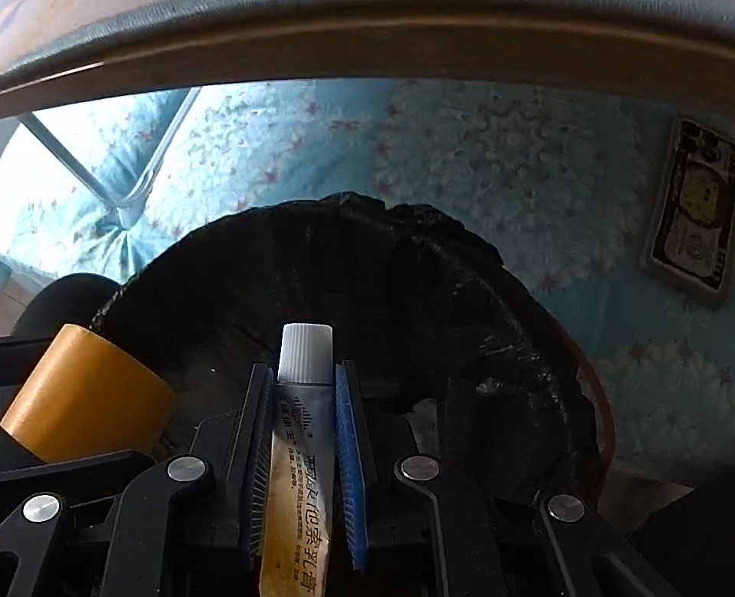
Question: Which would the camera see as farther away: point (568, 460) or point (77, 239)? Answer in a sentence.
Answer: That's point (77, 239).

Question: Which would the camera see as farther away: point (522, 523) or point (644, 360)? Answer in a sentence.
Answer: That's point (644, 360).

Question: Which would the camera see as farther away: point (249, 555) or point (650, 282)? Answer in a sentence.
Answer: That's point (650, 282).

